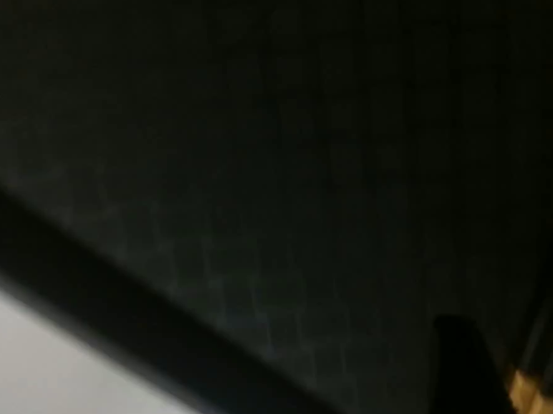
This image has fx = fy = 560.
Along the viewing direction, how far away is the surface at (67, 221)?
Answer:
Looks like 5.2 inches.
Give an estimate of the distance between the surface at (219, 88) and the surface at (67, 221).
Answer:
Roughly 1.8 inches in a straight line.
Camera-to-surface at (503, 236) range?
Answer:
Somewhere near 5.1 inches.
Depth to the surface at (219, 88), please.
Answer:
Depth: 4.8 inches.
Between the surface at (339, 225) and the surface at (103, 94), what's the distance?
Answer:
Approximately 2.3 inches.
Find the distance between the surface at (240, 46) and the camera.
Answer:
Close to 4.6 inches.
